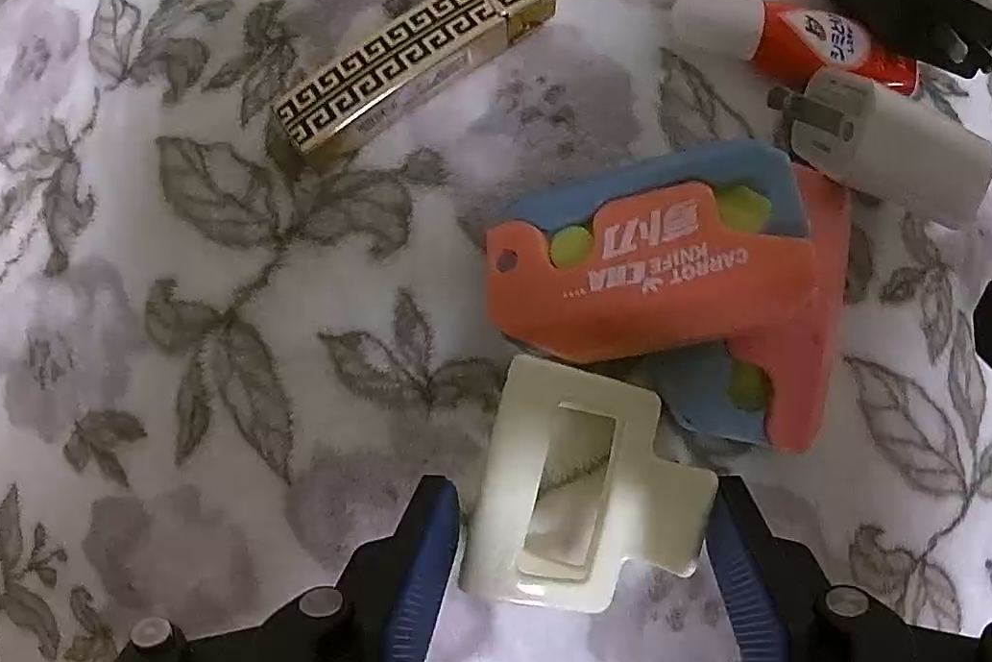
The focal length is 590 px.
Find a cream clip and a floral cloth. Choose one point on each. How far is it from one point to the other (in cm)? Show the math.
Cream clip: at (645, 504), depth: about 11.3 cm
Floral cloth: at (117, 370), depth: about 13.3 cm
Gap across the image: about 14.9 cm
Depth gap = 13.3 - 11.3 = 2.0 cm
Distance = sqrt(gap across the image^2 + depth gap^2) = sqrt(14.9^2 + 2.0^2) = 15.0 cm
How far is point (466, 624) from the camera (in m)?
0.136
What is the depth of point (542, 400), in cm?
11.5
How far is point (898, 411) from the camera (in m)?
0.150
